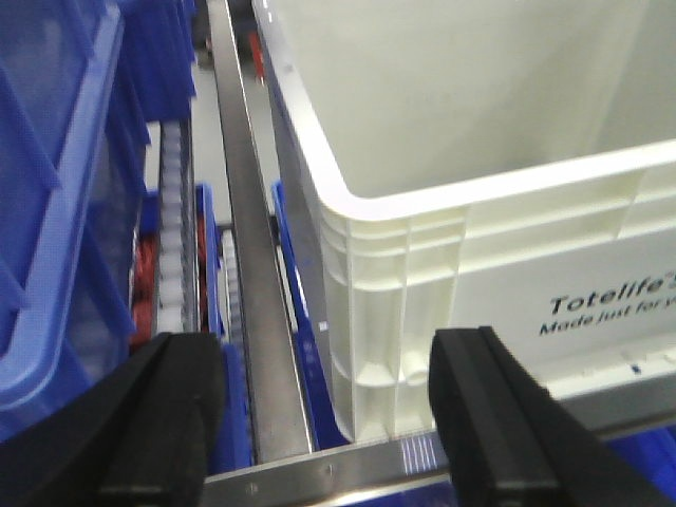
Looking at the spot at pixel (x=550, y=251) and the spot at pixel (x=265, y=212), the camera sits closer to the spot at pixel (x=550, y=251).
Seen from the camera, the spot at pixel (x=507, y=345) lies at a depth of 33.0 cm.
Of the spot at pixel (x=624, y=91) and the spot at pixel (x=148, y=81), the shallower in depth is the spot at pixel (x=624, y=91).
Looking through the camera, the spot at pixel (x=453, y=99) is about 50.9 cm away.
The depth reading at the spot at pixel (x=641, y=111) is 52.7 cm.
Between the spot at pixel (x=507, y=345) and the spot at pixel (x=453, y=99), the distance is 26.8 cm.
